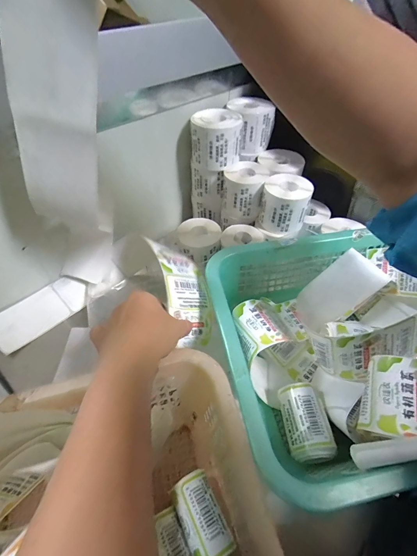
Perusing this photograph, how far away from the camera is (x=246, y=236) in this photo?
16.99 inches

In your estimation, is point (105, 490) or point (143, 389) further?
point (143, 389)

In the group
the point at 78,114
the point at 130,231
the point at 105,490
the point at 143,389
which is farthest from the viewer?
the point at 130,231

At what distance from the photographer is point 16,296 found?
0.386 meters

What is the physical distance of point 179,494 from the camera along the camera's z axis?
24.1 centimetres

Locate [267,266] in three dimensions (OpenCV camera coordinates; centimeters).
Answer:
(8.0, -1.5, 38.0)

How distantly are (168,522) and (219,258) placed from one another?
0.257m

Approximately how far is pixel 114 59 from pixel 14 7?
190 mm

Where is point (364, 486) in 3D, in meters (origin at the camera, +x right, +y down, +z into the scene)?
(0.110, 0.147, 0.199)

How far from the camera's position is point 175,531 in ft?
0.755

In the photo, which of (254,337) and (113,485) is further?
(254,337)

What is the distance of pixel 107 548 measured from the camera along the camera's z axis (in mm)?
109

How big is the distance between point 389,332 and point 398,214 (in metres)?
0.135

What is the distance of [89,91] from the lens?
0.665 feet

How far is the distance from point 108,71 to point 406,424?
0.470 meters

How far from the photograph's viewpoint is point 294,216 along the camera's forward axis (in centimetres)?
40.3

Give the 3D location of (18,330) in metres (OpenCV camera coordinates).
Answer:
(-0.253, 0.070, 0.376)

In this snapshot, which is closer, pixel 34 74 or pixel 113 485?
pixel 113 485

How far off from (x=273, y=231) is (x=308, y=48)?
10.32 inches

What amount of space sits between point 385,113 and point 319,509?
26.9 centimetres

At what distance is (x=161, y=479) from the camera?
27.6 centimetres

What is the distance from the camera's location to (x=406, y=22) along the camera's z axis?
0.483 m

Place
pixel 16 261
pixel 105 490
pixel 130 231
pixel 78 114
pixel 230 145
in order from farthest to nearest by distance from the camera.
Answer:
1. pixel 130 231
2. pixel 230 145
3. pixel 16 261
4. pixel 78 114
5. pixel 105 490
